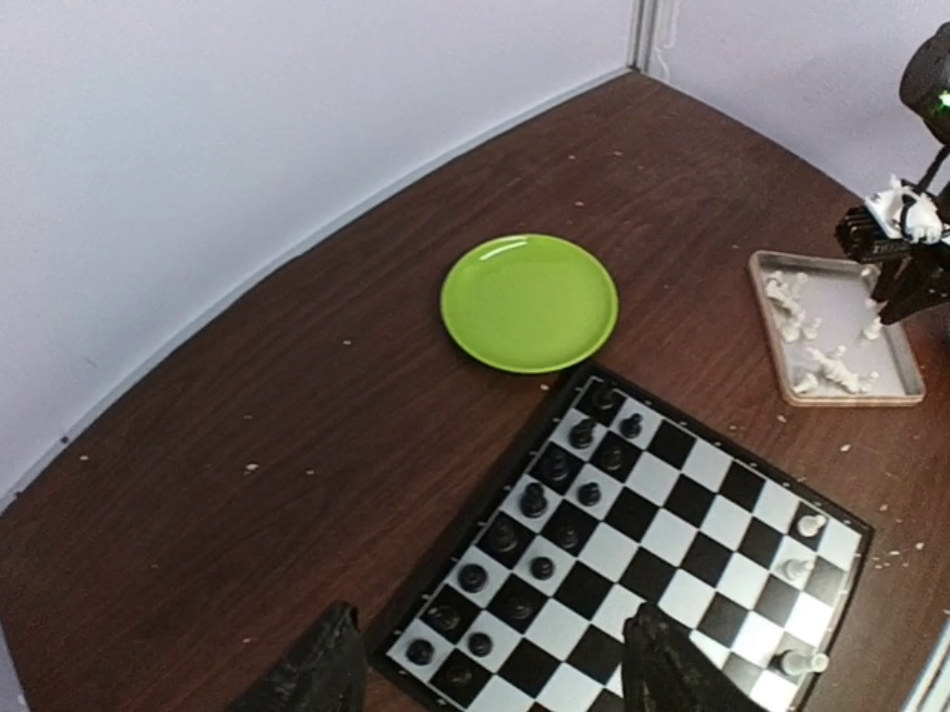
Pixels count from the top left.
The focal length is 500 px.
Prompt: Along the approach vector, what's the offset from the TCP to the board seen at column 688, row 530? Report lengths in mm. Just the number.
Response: 183

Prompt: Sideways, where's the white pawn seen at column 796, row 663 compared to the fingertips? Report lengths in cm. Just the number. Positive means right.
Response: +20.7

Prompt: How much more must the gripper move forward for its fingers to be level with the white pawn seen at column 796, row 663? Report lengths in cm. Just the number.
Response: 9.0

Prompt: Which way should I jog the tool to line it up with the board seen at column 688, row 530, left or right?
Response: right

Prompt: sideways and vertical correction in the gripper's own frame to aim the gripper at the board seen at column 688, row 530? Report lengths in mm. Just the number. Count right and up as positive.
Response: [+136, -146]

